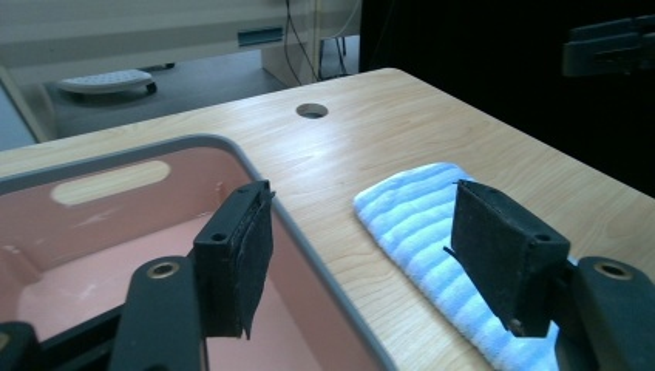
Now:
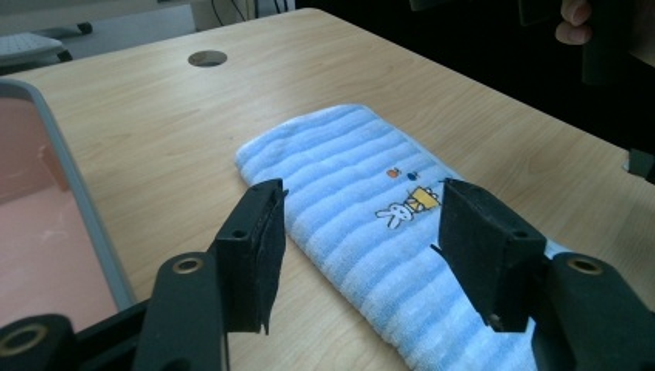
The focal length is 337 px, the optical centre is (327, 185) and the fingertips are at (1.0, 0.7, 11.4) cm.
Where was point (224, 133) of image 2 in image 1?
[336, 179]
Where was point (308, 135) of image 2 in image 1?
[412, 187]
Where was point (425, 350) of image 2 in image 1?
out of view
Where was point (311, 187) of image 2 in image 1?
[421, 233]
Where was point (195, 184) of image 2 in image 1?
[319, 221]
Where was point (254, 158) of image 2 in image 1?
[371, 204]
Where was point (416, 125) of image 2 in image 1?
[499, 184]
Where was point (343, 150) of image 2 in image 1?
[442, 203]
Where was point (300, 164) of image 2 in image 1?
[408, 212]
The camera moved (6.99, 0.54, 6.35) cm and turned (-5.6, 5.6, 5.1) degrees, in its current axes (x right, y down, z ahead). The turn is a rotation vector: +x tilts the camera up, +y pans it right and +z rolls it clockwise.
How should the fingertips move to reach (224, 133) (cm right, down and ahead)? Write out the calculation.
Match in image 1: (336, 179)
Lens distortion: small
With the camera's turn undone = (336, 179) rotated by (5.6, -5.6, -5.1) degrees = (301, 147)
Parallax in x = 301 - 224 = 77 px
Pixels from centre = 301 - 327 = -26 px
Depth = (focal length × move right - pixels from centre × move ahead) / parallax = (337 × 6.99 - (-26) × 6.35) / 77 = (2355.63 - (-165.1)) / 77 = 2520.73 / 77 = 32.7 cm
Right of the camera = (x - centre x) × depth / focal length = (224 - 327) × 32.7 / 337 = -10.0 cm
Down from the camera = (y - centre y) × depth / focal length = (133 - 185) × 32.7 / 337 = -5.0 cm
From the fingertips = (right, down, depth) - fingertips = (-10.0, -5.0, 32.7) - (1.0, 0.7, 11.4) = (-11.0, -5.7, 21.3) cm
Between the fingers? no
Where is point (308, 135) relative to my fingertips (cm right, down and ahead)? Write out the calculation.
Match in image 1: (412, 187)
Lens distortion: small
With the camera's turn undone = (412, 187) rotated by (5.6, -5.6, -5.1) degrees = (376, 148)
Parallax in x = 376 - 308 = 68 px
Pixels from centre = 376 - 327 = 49 px
Depth = (focal length × move right - pixels from centre × move ahead) / parallax = (337 × 6.99 - 49 × 6.35) / 68 = (2355.63 - 311.15) / 68 = 2044.48 / 68 = 30.1 cm
Right of the camera = (x - centre x) × depth / focal length = (308 - 327) × 30.1 / 337 = -1.7 cm
Down from the camera = (y - centre y) × depth / focal length = (135 - 185) × 30.1 / 337 = -4.5 cm
From the fingertips = (right, down, depth) - fingertips = (-1.7, -4.5, 30.1) - (1.0, 0.7, 11.4) = (-2.7, -5.2, 18.7) cm
Between the fingers? no
